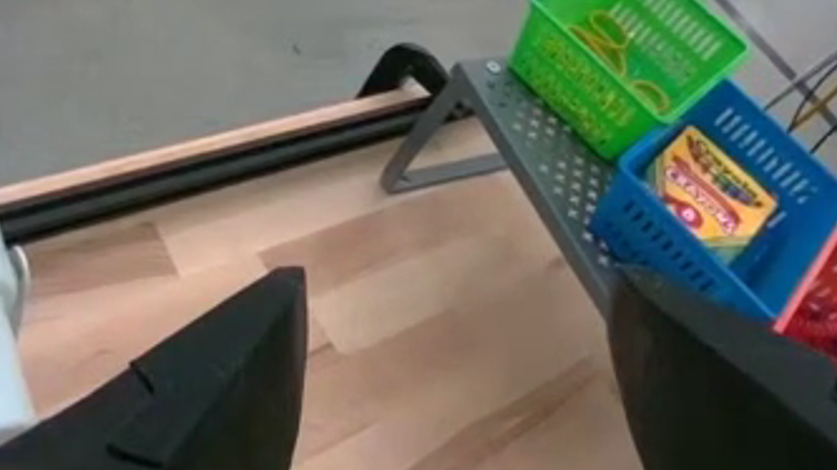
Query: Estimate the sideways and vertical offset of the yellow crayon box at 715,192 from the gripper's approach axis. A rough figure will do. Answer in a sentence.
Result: The alignment correction needed for the yellow crayon box at 715,192 in the tool frame is 0.18 m to the right and 0.13 m down.
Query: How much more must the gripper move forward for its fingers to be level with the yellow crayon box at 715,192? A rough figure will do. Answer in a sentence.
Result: The yellow crayon box at 715,192 lies ahead of the gripper tips, along the gripper axis, by 0.35 m.
